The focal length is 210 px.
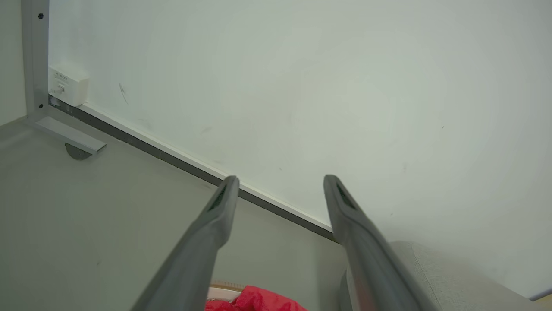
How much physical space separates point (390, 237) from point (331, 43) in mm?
804

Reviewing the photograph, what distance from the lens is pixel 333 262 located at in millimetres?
837

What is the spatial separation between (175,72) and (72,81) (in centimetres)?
29.9

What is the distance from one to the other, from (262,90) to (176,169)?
0.43 metres

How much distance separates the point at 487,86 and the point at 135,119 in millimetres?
1045

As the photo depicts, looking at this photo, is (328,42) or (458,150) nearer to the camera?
(328,42)

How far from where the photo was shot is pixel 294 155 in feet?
2.33

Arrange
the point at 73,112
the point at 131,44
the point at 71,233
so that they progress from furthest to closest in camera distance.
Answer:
the point at 73,112, the point at 131,44, the point at 71,233

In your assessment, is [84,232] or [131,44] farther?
[131,44]

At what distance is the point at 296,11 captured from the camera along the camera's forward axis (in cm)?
49.5

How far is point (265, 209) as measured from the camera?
0.85m

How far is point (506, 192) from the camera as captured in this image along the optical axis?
2.394ft

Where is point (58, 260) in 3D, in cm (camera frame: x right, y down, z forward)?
(-45.3, 20.2, 41.0)

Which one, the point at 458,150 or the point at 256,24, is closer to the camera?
the point at 256,24

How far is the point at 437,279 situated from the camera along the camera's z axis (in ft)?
1.59

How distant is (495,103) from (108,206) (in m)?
1.11

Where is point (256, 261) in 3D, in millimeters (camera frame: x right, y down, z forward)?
(-62, 308, 665)

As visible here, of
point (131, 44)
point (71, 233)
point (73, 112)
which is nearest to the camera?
point (71, 233)

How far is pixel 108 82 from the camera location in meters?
0.61

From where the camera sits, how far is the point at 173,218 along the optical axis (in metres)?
0.62

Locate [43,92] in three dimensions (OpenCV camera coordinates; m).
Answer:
(-0.587, -0.179, 0.497)

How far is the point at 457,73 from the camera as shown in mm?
539

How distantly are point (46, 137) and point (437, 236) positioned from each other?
1.44 m
